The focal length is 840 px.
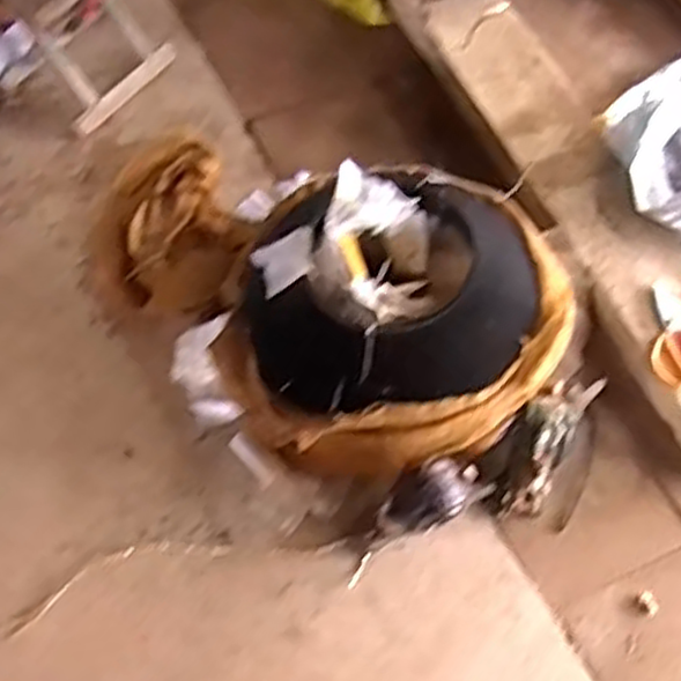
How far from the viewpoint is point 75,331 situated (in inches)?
61.67

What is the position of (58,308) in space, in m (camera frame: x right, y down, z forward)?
(-0.520, -0.056, 1.590)

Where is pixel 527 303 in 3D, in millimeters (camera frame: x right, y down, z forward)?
(297, -57, 1326)

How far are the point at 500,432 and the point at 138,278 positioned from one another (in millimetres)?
710

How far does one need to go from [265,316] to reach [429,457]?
35.4cm

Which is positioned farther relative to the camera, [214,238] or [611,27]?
[611,27]

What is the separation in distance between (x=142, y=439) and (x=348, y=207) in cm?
53.2

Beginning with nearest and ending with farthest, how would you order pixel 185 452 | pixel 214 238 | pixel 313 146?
pixel 185 452
pixel 214 238
pixel 313 146

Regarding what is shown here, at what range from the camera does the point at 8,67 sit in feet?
6.022

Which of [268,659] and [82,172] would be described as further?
[82,172]

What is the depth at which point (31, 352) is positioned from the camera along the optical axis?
154.1 cm

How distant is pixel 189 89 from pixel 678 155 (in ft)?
3.339

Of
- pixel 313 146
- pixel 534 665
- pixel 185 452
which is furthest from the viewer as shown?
pixel 313 146

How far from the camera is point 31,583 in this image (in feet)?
4.352

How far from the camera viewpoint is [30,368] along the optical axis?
1.525 meters

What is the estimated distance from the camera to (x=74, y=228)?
1.670m

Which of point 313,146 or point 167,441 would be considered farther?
point 313,146

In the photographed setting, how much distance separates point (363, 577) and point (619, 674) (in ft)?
1.422

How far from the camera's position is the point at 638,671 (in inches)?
49.76

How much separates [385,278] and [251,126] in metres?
0.650

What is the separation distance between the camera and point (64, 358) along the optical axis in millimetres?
1535

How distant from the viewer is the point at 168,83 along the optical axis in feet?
6.016

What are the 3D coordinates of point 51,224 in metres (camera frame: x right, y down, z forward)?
(-0.554, -0.218, 1.671)
